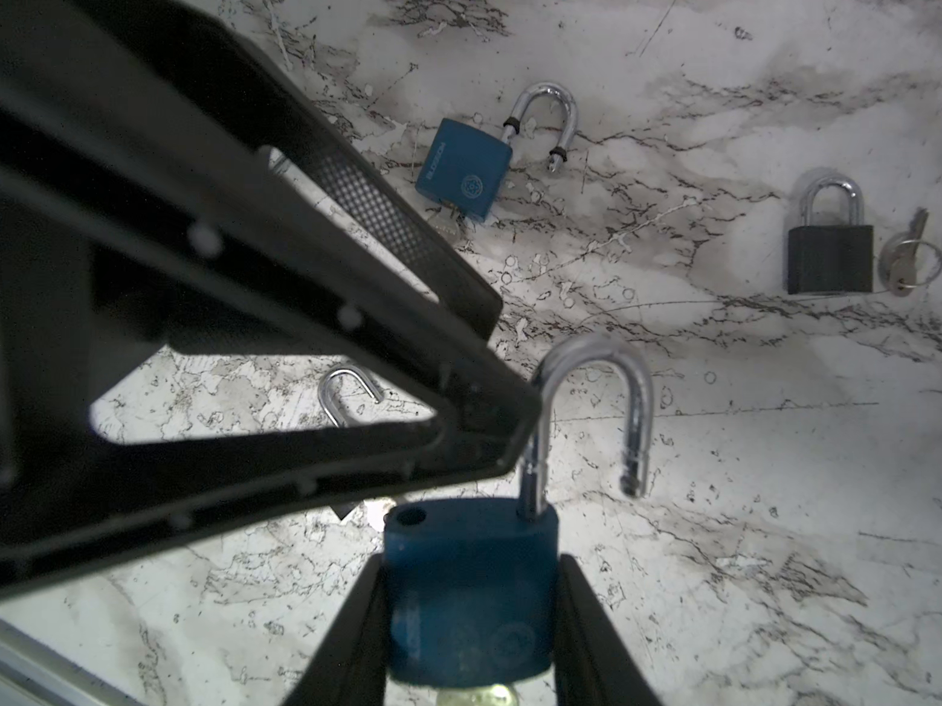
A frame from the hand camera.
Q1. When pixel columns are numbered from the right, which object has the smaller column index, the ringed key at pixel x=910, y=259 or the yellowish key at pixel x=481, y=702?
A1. the ringed key

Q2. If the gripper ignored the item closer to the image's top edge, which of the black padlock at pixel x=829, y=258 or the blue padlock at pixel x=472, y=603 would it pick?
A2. the blue padlock

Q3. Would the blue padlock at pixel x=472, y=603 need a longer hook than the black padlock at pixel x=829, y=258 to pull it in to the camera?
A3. no

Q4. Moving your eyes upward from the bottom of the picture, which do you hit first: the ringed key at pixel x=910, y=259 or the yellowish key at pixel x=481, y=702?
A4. the yellowish key

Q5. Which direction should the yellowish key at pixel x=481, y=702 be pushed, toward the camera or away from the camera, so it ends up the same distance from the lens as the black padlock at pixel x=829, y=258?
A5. away from the camera

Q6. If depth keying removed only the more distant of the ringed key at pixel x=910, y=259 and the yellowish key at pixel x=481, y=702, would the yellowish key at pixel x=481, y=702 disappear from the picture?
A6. no

